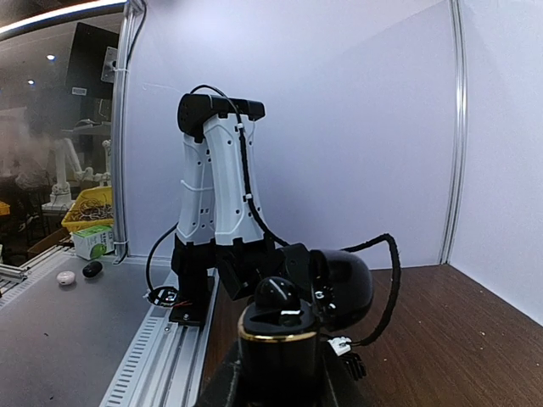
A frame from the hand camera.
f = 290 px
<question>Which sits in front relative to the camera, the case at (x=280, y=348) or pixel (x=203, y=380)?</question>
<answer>The case at (x=280, y=348).</answer>
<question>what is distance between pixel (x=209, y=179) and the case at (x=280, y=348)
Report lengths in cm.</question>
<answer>42.8 cm.</answer>
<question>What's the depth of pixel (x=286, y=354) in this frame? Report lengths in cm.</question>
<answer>6.1 cm.</answer>
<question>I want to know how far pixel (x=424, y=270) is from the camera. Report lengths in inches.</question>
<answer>29.9 in.</answer>
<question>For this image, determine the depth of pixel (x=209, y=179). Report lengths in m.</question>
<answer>0.468 m.</answer>
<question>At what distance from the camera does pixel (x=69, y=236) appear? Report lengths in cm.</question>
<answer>82.3 cm.</answer>
